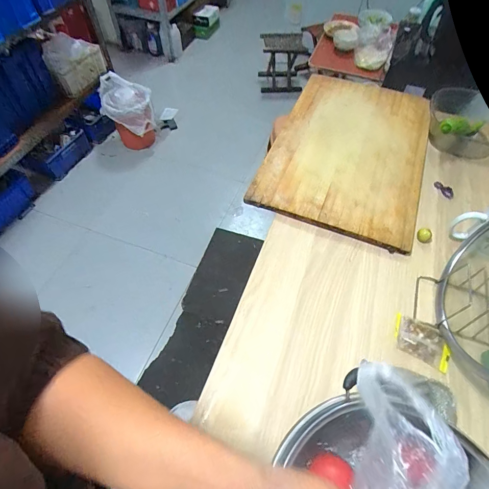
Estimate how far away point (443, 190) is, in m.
0.728
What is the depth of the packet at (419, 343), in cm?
53.4
